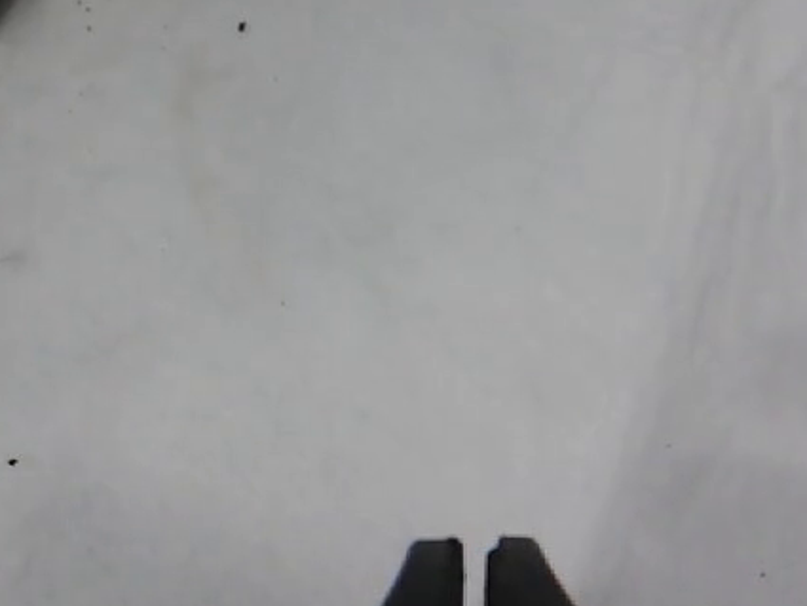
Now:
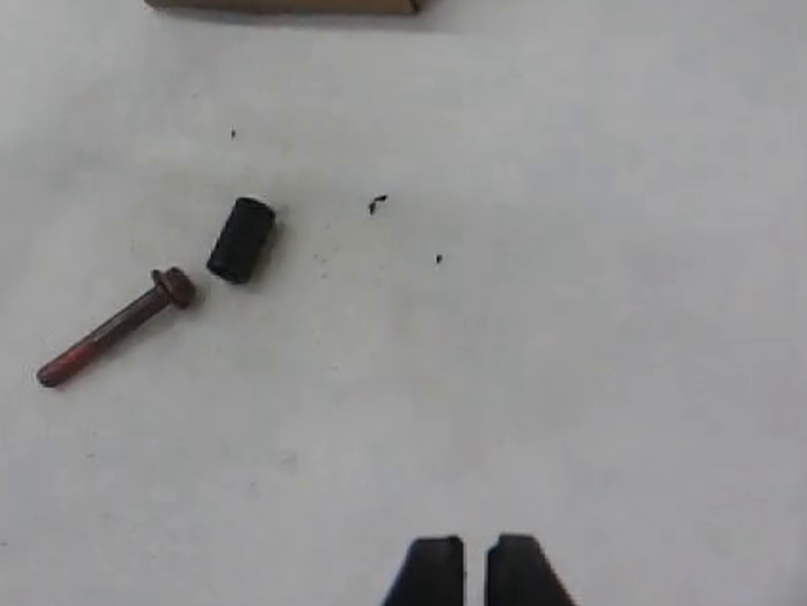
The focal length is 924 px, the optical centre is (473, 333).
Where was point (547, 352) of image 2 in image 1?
[366, 158]
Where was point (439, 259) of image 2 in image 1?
[242, 27]
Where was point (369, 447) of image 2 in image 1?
[125, 250]
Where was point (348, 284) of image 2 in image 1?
[119, 43]
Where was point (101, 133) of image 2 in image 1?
out of view
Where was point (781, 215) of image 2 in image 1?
[660, 30]
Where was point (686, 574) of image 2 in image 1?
[500, 432]
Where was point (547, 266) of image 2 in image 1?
[378, 55]
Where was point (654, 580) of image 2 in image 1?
[461, 436]
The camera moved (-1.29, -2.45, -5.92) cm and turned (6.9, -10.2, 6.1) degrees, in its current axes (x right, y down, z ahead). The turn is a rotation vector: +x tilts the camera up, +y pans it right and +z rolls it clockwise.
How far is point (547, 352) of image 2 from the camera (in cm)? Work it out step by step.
In image 1: (366, 158)
Lens distortion: small
With the camera's turn undone = (366, 158) rotated by (-6.9, 10.2, -6.1) degrees = (520, 275)
Shift in y = 275 - 352 = -77 px
Pixels from centre = 275 - 333 = -58 px
Depth = (focal length * move down - pixels from centre * move ahead) / shift = (924 * (-2.45) - (-58) * (-5.92)) / (-77) = (-2263.8 - 343.36) / (-77) = -2607.16 / (-77) = 33.9 cm
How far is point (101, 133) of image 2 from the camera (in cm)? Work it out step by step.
In image 1: out of view, so can't triangulate
Estimated depth ~ 44.0 cm
